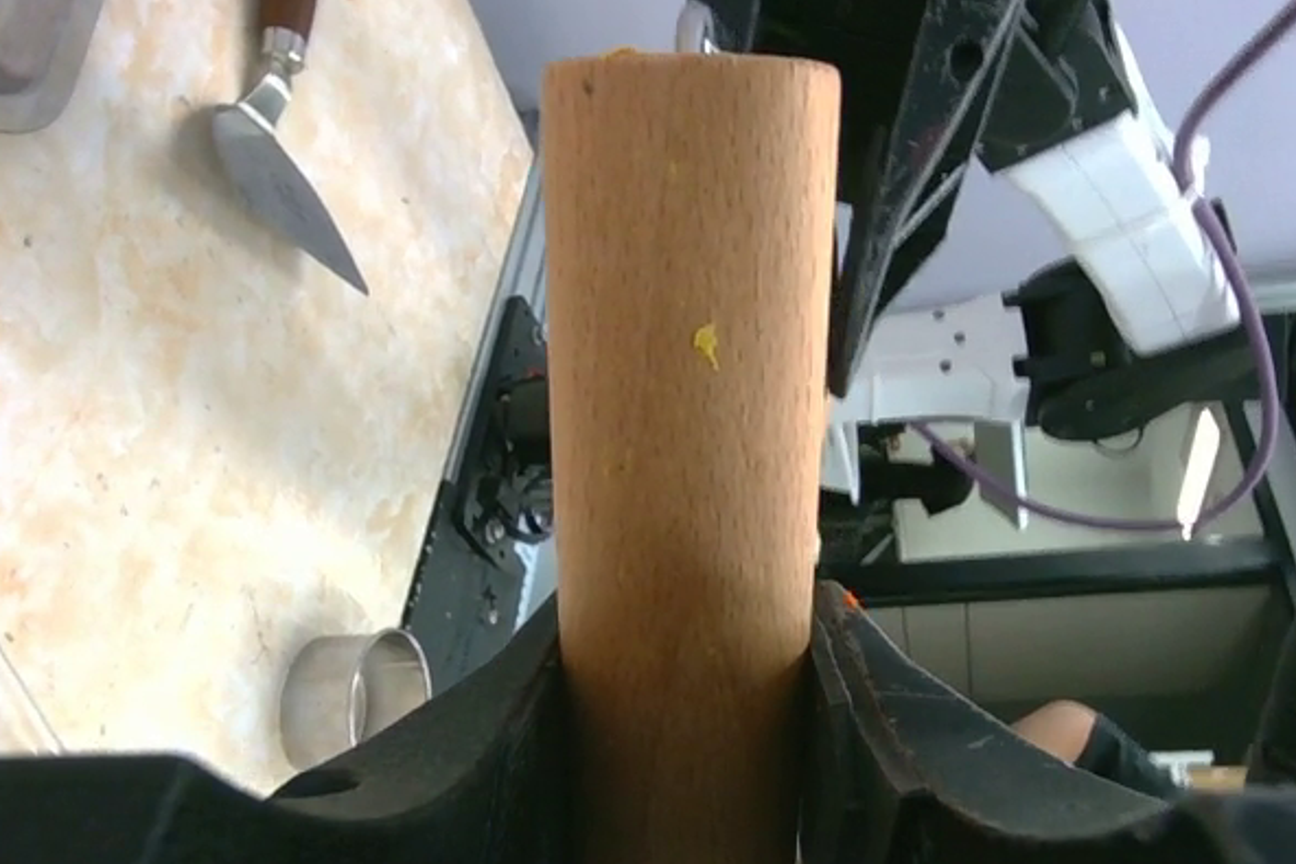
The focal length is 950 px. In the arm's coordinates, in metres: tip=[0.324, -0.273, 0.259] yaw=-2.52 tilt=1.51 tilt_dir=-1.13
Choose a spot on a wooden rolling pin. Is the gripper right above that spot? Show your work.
Wooden rolling pin: at (688, 136)
Spot straight below the gripper: left of the picture
Gap right in the picture ≈ -0.076 m (measured parallel to the ground, though from here the point appears right of the landing spot)
Gap up in the picture ≈ 0.015 m
Picture right, in the arm's axes = (cos(yaw), sin(yaw)) = (cos(-2.52), sin(-2.52)) = (-0.813, -0.582)
Picture up, in the arm's axes = (-sin(yaw), cos(yaw)) = (0.582, -0.813)
Move = gap right * picture right + gap up * picture up = -0.076 * (-0.813, -0.582) + 0.015 * (0.582, -0.813) = (0.071, 0.032) m
Target = tip + move = (0.324, -0.273) + (0.071, 0.032) = (0.395, -0.241) m
Length of the move = sqrt(0.071^2 + 0.032^2) = 0.078 m
Lined up (within 0.02 m)? 0.078 >= 0.02, so no
